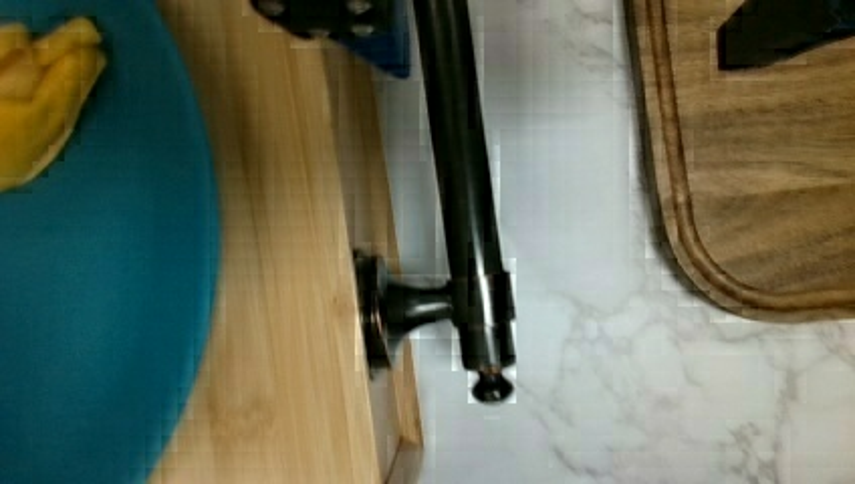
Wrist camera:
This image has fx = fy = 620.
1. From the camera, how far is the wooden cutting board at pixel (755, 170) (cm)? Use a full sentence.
The estimated depth of the wooden cutting board at pixel (755, 170) from the camera is 30.3 cm.
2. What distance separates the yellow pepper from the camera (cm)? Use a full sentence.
The camera sees the yellow pepper at a depth of 18.1 cm.
